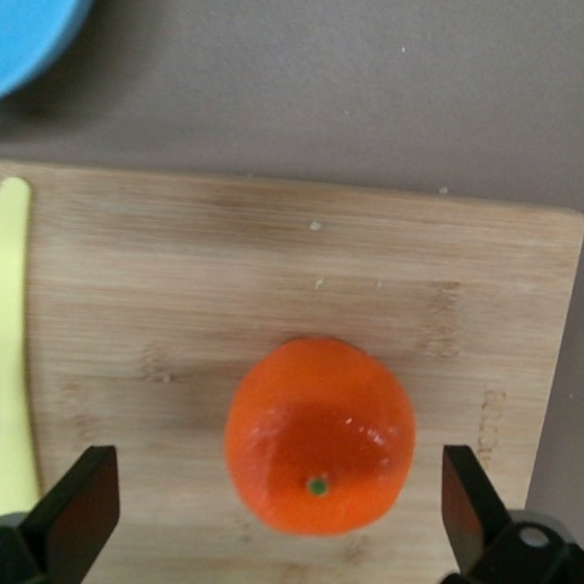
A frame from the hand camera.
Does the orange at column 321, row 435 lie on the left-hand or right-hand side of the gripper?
right
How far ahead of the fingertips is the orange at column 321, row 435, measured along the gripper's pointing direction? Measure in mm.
25
